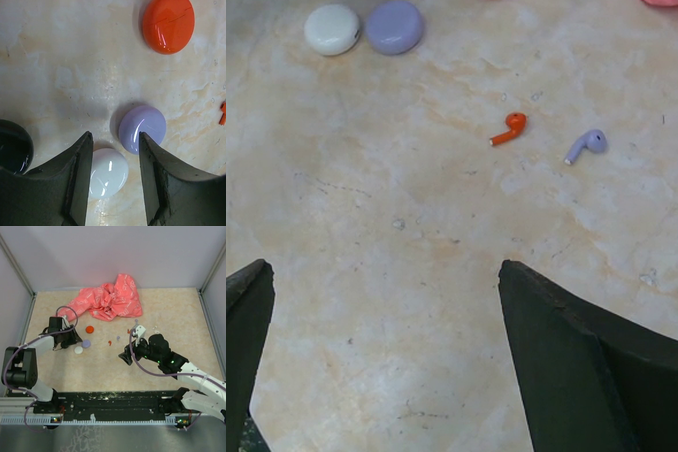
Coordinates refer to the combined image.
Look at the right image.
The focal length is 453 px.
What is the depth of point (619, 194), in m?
0.312
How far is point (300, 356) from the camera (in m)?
0.316
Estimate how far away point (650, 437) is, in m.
0.064
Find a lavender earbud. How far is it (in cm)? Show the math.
Position in the image: (587, 143)
Edges: (569, 151), (605, 138)
Span in pixels = sqrt((605 - 569)^2 + (151 - 138)^2) = 38 px
Physical span ≈ 2.6 cm
Depth = focal length * physical span / span in pixels = 453 * 2.6 / 38 = 31.0 cm
